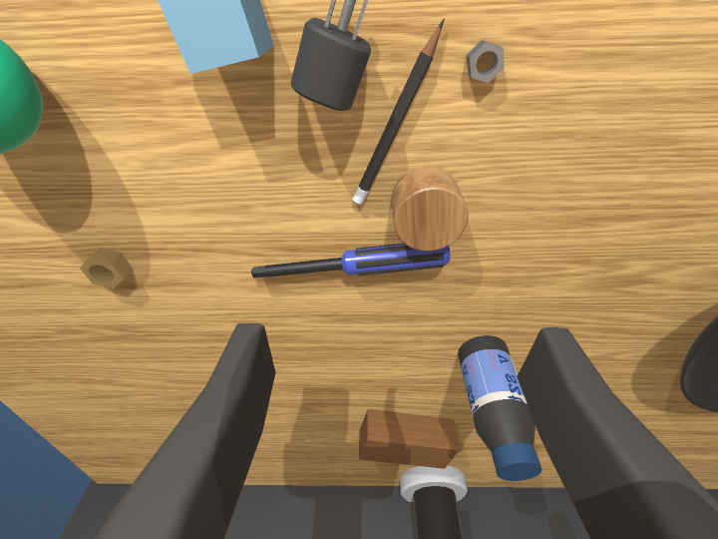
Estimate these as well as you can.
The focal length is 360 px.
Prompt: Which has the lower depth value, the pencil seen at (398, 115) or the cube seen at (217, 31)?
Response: cube

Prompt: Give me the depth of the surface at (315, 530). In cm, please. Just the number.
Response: 48.5

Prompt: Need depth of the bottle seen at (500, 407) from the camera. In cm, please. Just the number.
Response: 26.6

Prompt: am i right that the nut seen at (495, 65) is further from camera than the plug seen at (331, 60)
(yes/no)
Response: yes

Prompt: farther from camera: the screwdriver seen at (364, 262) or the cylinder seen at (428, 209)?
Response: screwdriver

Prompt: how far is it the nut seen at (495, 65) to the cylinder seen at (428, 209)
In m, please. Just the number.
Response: 0.078

